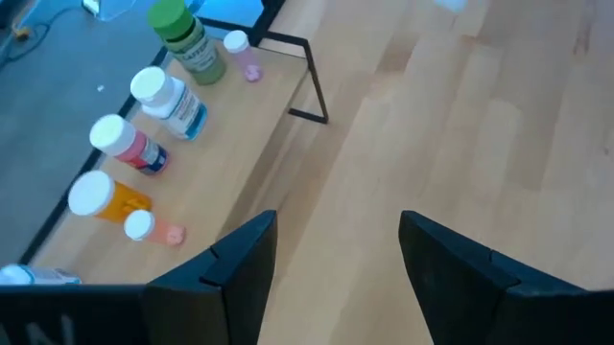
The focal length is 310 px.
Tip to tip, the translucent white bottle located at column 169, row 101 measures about 8.8 cm.
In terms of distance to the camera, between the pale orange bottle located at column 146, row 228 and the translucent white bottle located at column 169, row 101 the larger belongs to the translucent white bottle.
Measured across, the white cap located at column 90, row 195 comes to 4.6 cm.
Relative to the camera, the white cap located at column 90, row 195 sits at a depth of 29.5 cm.
